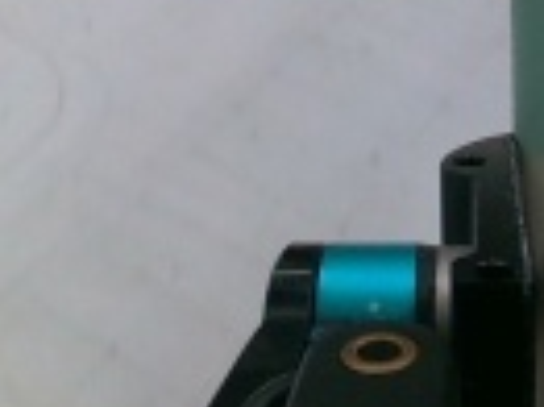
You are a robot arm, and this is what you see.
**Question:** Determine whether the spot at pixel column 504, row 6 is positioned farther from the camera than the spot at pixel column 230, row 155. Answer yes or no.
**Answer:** Yes

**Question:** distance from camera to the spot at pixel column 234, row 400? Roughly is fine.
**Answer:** 7 centimeters

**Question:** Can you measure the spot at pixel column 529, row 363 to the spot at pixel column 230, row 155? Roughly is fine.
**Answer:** 19 centimeters

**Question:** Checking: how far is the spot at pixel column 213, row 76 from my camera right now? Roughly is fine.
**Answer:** 28 centimeters

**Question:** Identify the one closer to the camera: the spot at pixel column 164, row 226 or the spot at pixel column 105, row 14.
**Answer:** The spot at pixel column 164, row 226

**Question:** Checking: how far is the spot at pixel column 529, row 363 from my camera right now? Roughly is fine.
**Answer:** 7 centimeters

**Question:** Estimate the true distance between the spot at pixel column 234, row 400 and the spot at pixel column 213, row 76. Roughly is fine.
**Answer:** 21 centimeters

